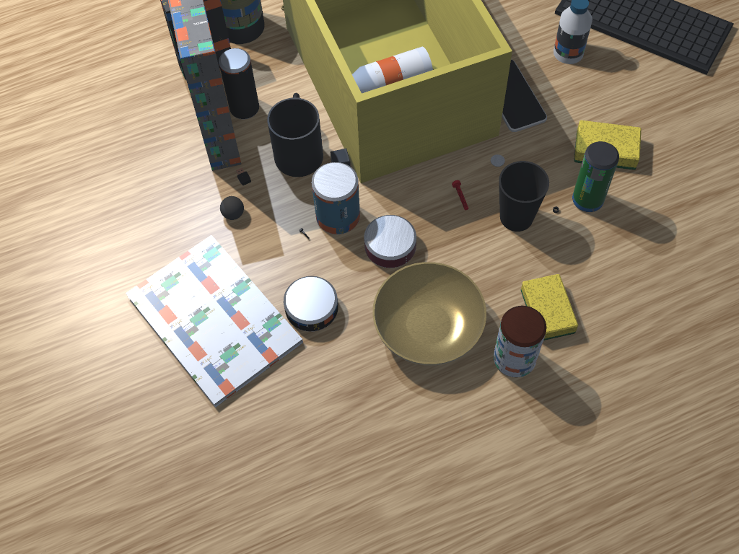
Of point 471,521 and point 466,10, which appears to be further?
point 466,10

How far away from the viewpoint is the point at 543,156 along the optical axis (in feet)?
5.60

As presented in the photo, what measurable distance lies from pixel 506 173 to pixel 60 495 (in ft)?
2.75

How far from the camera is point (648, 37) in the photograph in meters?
1.81

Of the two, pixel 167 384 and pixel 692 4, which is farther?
pixel 692 4

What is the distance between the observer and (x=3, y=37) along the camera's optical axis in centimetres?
185.9

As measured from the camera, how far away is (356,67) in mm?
1804

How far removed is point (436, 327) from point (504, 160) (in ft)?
1.12

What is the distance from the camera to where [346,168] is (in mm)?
1570

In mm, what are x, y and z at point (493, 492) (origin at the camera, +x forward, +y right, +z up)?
(1429, 179, -312)

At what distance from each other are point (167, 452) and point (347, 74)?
0.63 metres

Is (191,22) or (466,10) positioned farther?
(466,10)

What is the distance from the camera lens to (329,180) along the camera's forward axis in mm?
1559

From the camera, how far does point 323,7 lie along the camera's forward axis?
1.83 meters

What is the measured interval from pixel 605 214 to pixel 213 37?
0.75m

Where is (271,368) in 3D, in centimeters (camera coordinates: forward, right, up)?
(152.9, -15.1, -14.1)

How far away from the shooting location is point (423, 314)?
156.3cm
